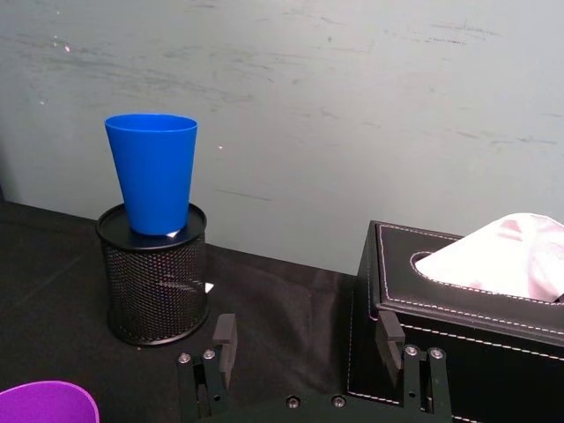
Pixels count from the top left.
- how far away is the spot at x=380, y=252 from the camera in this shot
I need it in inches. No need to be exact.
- ~11 in
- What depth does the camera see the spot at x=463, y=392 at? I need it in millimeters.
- ~233 mm
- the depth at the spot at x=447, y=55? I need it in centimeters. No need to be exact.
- ~51 cm
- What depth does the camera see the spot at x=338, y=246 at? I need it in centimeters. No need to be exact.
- ~69 cm
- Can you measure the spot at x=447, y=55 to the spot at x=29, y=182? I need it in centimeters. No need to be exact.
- ~93 cm
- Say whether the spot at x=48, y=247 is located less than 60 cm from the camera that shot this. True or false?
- true
